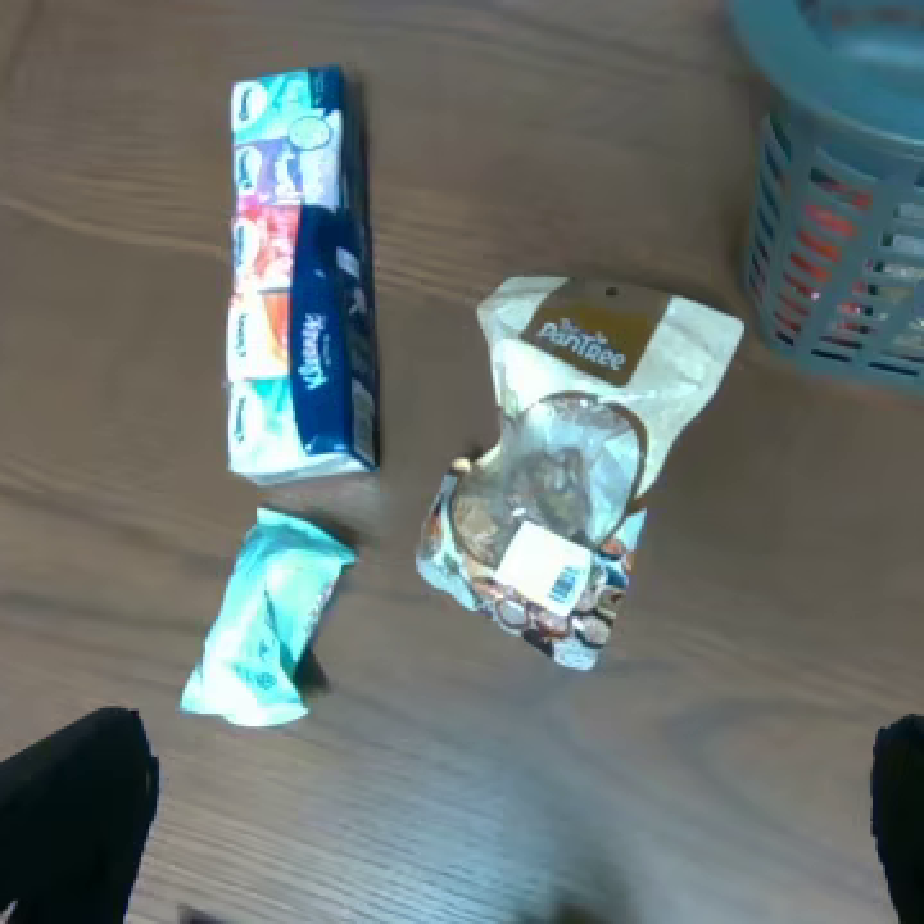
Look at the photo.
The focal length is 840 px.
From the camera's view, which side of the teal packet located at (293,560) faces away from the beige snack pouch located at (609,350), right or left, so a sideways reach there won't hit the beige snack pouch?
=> left
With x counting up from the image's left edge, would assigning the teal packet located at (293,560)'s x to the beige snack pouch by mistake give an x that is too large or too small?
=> too small
